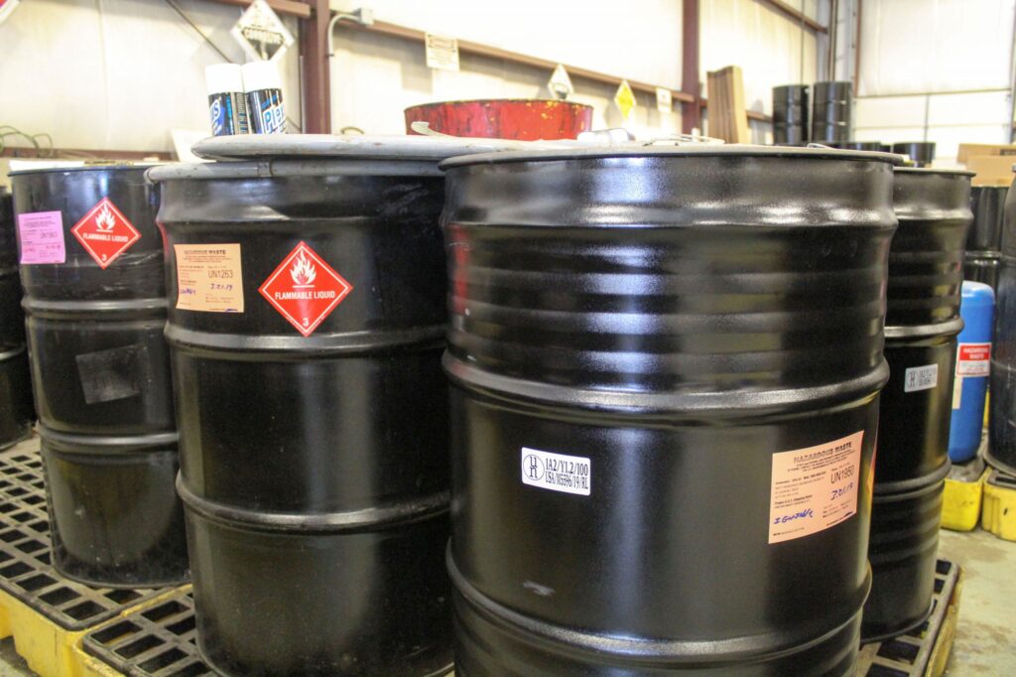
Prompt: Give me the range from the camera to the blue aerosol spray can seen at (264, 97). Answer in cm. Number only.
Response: 264.3

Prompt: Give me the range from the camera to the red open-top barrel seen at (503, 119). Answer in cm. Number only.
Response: 319.1

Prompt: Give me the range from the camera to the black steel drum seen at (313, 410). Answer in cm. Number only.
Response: 215.6

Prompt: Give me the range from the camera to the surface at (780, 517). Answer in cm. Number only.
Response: 181.6

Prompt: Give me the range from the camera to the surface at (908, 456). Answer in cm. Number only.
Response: 244.1

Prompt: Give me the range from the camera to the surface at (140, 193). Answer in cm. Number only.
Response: 258.6

